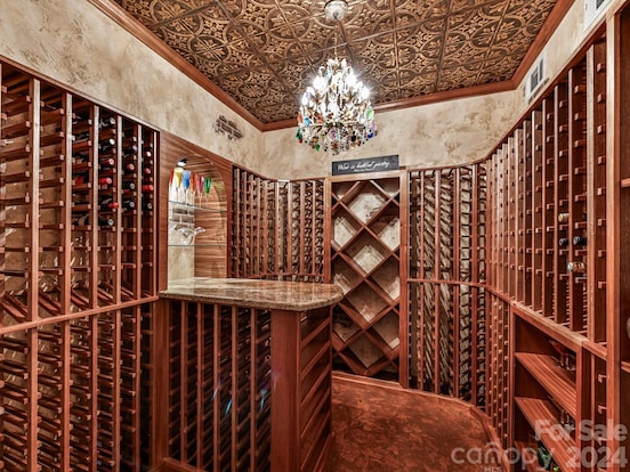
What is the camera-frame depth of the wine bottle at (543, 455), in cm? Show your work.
Edges: (541, 441), (545, 469)
Actual size parallel to the image plane ~ 14.2 cm
Size in the image = sqrt((545 - 541)**2 + (469 - 441)**2) = 28 px
Focal length ~ 310 px
Depth = focal length * actual size / size in the image = 310 * 14.2 / 28 = 157.2 cm
